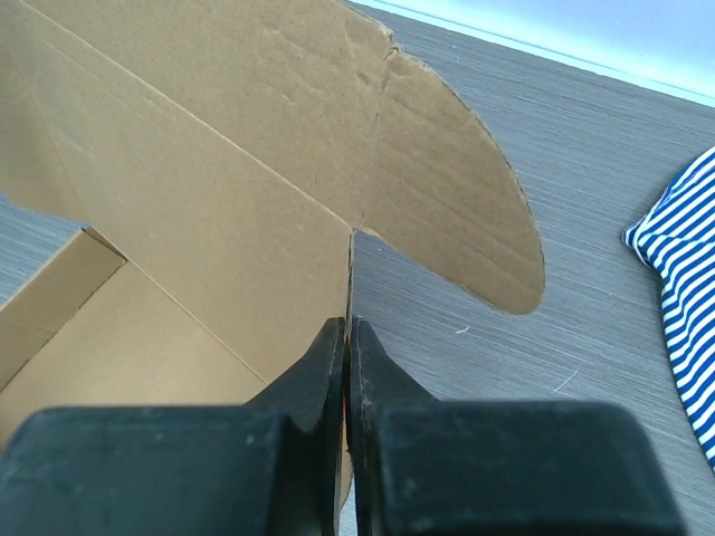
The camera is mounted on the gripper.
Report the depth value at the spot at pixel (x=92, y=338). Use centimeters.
Approx. 38.4 centimeters.

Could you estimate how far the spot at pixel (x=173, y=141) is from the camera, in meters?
Approx. 0.181 meters.

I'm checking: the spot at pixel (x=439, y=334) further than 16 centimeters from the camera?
Yes.

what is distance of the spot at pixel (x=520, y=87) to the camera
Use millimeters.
Approx. 447 millimeters.

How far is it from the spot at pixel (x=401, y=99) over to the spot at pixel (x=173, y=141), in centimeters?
Approx. 11.9 centimeters.

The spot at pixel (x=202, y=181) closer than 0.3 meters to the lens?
Yes.

